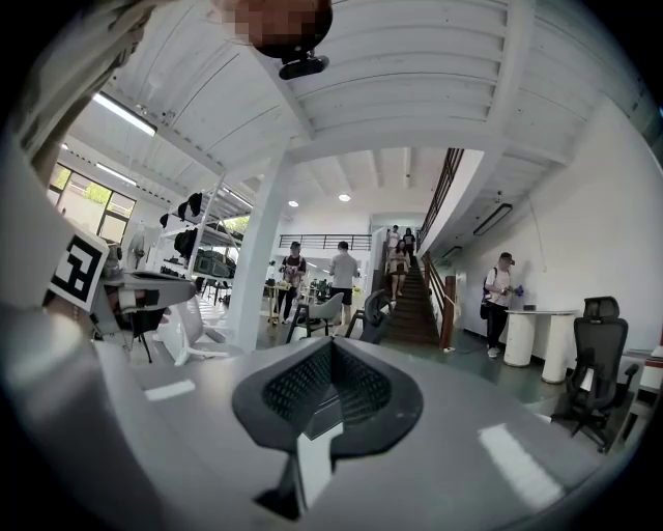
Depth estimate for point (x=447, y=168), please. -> about 2.51 meters
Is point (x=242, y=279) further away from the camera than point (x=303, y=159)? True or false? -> false
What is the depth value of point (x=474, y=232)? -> about 2.42 meters
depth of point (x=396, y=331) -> about 3.06 meters
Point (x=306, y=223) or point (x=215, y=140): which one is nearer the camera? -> point (x=215, y=140)
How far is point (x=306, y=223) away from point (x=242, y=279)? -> about 6.16 meters
